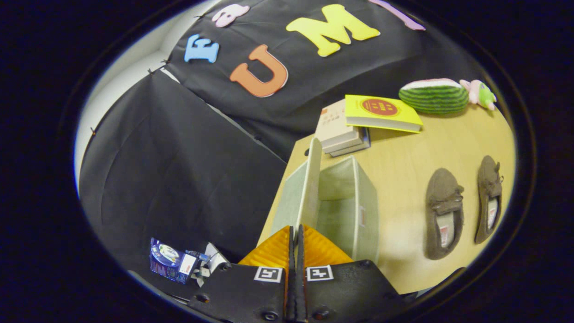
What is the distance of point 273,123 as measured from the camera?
0.957 meters

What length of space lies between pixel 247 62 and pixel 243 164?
746mm

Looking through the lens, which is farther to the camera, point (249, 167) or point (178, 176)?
point (249, 167)

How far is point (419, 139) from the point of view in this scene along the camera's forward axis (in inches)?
13.53

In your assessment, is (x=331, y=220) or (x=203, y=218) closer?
(x=331, y=220)

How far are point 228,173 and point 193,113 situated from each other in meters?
0.515

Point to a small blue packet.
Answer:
(167, 259)

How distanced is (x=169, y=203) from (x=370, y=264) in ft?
3.300

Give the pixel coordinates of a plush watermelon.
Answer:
(433,95)

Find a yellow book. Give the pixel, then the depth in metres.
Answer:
(380, 112), 0.405 metres

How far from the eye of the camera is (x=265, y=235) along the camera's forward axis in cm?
54.1

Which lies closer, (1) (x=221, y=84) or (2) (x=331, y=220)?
(2) (x=331, y=220)

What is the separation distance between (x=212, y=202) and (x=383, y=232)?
3.010 ft

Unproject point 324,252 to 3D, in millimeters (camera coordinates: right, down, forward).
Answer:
(27, 75, 88)

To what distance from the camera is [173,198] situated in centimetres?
70.0

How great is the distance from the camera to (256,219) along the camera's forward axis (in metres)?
1.003

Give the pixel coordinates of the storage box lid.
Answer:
(312, 181)

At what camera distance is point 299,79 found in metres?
0.663

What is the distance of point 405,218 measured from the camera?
0.250m

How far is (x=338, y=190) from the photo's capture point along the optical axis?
0.395 meters

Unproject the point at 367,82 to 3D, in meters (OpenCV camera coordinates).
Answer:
(0.369, -0.438, 0.546)
